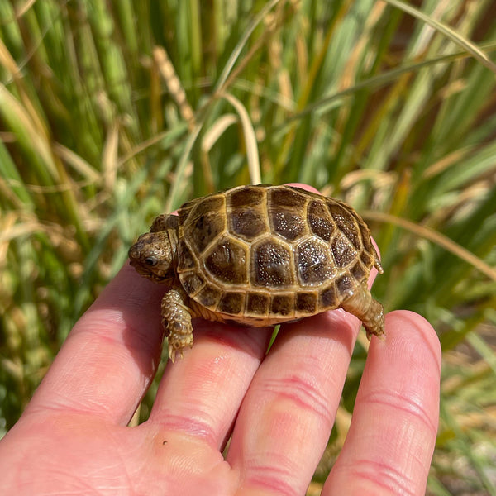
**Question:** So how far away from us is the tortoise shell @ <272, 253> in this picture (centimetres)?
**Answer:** 13.8 cm.

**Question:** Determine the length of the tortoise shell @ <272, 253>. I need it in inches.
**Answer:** 1.6 in.

